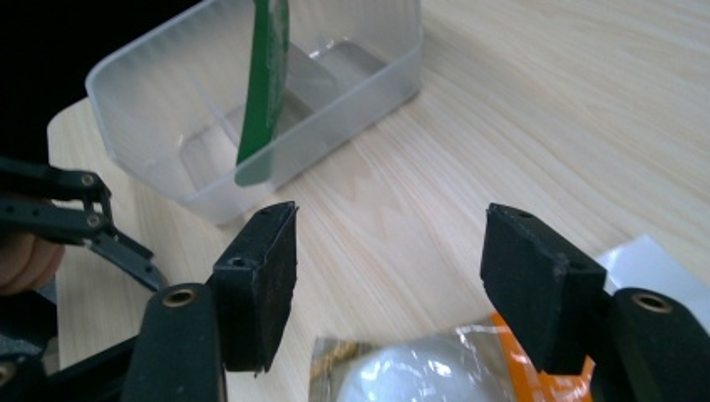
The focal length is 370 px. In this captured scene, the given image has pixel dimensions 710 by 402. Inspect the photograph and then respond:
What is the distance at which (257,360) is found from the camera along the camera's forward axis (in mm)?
71

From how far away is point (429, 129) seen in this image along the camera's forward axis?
29.3cm

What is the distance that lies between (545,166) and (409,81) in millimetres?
122

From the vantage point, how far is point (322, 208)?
0.908ft

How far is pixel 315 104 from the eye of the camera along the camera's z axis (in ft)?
1.114

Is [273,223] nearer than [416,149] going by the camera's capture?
Yes

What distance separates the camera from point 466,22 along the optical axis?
357 millimetres

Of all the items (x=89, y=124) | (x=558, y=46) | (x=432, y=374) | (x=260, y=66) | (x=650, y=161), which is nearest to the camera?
(x=432, y=374)

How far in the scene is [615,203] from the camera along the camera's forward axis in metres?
0.224

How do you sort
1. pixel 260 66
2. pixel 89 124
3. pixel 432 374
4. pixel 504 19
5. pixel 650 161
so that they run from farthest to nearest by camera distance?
pixel 89 124 → pixel 504 19 → pixel 650 161 → pixel 260 66 → pixel 432 374

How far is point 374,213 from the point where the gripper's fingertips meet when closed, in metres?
0.151

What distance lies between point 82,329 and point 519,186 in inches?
13.00

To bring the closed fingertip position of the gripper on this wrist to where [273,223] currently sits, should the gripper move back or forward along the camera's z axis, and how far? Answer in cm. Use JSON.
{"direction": "back", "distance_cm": 2.5}

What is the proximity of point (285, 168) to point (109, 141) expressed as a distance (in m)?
0.114

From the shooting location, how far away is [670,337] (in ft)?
0.184

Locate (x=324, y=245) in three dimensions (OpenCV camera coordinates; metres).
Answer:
(-0.022, 0.032, 0.259)

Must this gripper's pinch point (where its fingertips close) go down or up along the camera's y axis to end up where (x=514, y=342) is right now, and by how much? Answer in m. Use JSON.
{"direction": "down", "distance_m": 0.059}

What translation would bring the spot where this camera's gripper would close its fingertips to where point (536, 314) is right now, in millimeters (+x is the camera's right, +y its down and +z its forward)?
(30, 17, -36)

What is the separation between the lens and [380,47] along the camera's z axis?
0.349m

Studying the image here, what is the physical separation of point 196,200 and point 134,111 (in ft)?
0.394

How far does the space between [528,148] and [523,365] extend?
158 mm

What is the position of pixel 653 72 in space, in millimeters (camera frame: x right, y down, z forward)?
(225, -96, 272)

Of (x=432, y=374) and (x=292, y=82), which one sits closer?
(x=432, y=374)

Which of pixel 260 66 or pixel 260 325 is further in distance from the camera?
pixel 260 66

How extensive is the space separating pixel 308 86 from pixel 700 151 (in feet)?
0.996

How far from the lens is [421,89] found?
1.053ft

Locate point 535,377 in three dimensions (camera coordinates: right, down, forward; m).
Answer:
(0.081, 0.079, 0.161)
